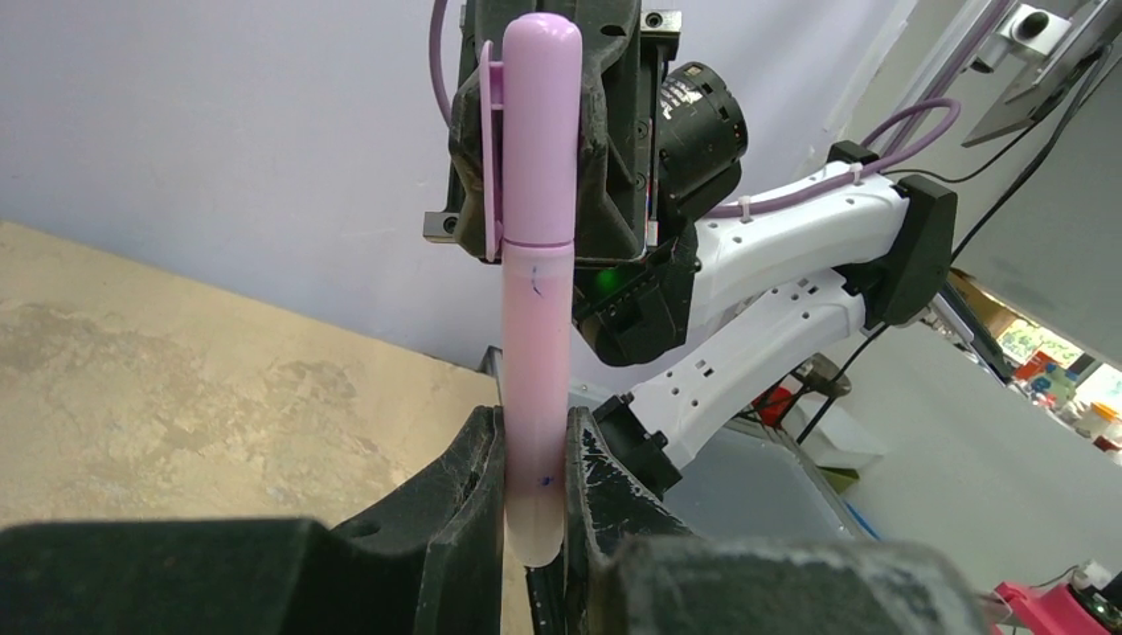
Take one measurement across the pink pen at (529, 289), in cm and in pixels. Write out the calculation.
Actual size ≈ 1.4 cm
Edge pixels: (503, 289), (572, 290)
Size in the image = √((572 - 503)² + (290 - 289)²) = 69 px
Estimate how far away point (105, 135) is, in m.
0.524
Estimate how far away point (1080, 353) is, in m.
2.289
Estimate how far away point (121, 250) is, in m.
0.574
